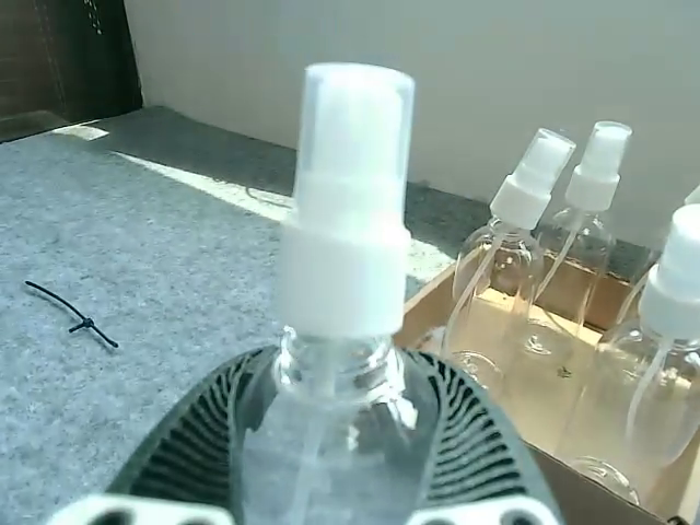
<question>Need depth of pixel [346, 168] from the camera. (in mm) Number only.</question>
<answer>80</answer>
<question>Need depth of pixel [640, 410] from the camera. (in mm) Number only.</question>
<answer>180</answer>
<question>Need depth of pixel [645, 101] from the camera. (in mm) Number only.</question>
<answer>377</answer>
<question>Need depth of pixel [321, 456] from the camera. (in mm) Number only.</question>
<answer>94</answer>
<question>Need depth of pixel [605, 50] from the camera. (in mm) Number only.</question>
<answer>377</answer>
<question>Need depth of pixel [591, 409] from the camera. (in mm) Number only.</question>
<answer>201</answer>
